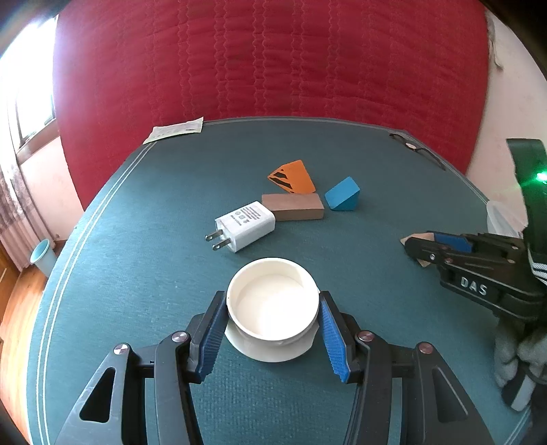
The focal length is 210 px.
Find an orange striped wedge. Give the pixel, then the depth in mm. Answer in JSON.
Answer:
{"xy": [293, 177], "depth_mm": 230}

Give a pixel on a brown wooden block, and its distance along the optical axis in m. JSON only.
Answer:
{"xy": [294, 206], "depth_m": 0.199}

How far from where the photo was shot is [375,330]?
12.8cm

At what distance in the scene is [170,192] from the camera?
0.24 m

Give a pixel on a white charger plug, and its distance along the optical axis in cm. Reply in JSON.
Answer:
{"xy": [244, 224], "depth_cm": 16.8}

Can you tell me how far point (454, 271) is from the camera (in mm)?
97

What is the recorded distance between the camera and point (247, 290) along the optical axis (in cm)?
11.7

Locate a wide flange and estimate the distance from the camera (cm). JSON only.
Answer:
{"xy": [272, 305], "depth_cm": 11.3}

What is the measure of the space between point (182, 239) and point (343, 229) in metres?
0.15

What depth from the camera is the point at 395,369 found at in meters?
0.06

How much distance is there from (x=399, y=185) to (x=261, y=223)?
0.758ft

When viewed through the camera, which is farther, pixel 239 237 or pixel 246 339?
pixel 239 237

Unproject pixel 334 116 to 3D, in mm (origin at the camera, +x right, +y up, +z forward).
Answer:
(177, 363, 523)

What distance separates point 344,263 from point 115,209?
0.922ft

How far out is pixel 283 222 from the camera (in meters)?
0.20

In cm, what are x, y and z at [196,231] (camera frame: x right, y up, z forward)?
(-7.5, 0.8, 19.3)

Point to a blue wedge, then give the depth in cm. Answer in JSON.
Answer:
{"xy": [343, 193], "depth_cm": 21.6}

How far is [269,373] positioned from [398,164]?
1.290ft

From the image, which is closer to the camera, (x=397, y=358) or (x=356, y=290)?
(x=397, y=358)

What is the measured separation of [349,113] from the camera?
20.38 inches

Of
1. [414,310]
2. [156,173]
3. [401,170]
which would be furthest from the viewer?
[401,170]

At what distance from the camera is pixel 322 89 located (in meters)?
0.47
